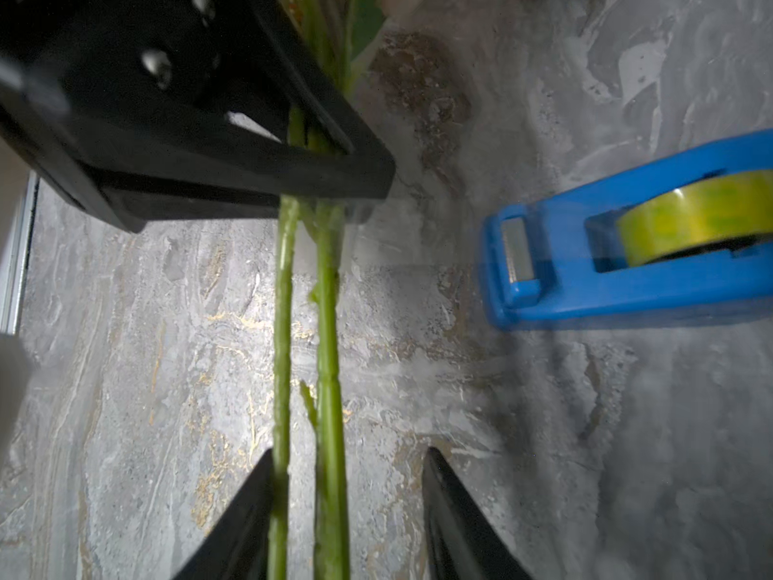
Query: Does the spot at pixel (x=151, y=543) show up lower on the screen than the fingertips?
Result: Yes.
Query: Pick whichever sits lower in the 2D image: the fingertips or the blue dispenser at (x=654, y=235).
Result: In the 2D image, the fingertips appear lower than the blue dispenser at (x=654, y=235).
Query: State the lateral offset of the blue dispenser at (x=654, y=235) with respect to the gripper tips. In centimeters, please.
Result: Lining my fingers up with the blue dispenser at (x=654, y=235) takes a sideways move of 10.5 centimeters to the right.
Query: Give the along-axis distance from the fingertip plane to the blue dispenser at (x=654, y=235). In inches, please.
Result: Counting only the direction the gripper points, the blue dispenser at (x=654, y=235) is ahead of the jaw tips by 1.8 inches.
